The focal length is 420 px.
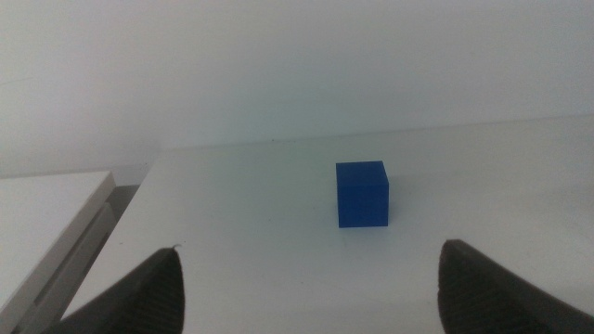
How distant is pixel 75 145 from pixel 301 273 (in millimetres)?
449

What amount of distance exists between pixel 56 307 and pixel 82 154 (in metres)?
0.276

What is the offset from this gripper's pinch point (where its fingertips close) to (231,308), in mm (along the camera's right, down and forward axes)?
(-62, 87, 230)

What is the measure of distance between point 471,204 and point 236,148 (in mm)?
341

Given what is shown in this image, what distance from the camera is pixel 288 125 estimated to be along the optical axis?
63.0 centimetres

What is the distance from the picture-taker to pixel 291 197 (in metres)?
0.496

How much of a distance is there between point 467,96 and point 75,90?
1.843 ft

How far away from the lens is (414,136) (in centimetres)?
61.2

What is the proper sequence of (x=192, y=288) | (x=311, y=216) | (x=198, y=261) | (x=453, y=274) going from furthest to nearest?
(x=311, y=216), (x=198, y=261), (x=192, y=288), (x=453, y=274)

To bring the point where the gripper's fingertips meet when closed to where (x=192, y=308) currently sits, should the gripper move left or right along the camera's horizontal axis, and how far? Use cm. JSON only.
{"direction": "left", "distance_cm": 9.5}

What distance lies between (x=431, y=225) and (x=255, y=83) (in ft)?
1.046

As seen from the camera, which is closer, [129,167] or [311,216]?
[311,216]

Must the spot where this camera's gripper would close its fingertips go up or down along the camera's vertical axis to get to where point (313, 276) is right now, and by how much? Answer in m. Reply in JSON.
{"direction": "down", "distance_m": 0.067}

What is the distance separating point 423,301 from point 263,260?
0.149 m

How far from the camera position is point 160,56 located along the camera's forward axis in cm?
57.9

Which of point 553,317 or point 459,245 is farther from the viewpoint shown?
point 459,245

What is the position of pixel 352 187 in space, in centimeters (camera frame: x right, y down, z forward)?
(4.9, 1.8, 40.2)

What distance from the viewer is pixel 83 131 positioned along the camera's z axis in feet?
2.065

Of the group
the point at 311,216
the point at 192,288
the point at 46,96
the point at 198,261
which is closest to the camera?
the point at 192,288

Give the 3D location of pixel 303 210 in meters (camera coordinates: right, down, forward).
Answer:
(0.002, 0.046, 0.468)

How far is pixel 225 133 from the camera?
0.634 metres

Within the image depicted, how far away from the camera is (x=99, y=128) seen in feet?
2.061

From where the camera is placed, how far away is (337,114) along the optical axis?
623 millimetres

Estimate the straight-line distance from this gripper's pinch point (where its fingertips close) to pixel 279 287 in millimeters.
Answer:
259

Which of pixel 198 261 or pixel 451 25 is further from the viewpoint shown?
pixel 451 25

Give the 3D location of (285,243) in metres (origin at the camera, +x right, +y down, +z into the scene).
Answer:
(-0.016, 0.074, 0.418)

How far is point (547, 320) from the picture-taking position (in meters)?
0.075
